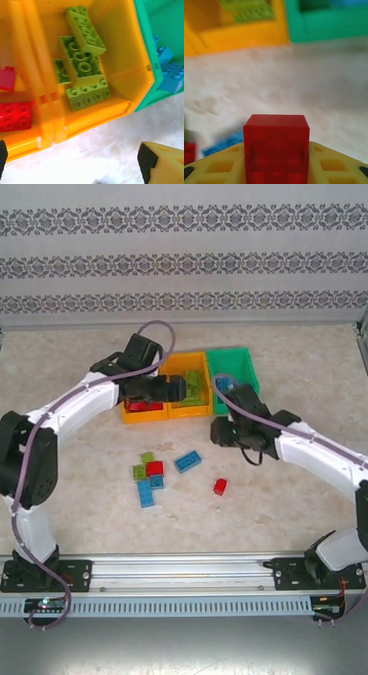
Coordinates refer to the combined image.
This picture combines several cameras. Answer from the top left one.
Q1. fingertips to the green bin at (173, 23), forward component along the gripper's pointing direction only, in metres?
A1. 0.180 metres

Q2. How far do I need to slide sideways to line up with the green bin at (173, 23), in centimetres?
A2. 15.2 centimetres to the right

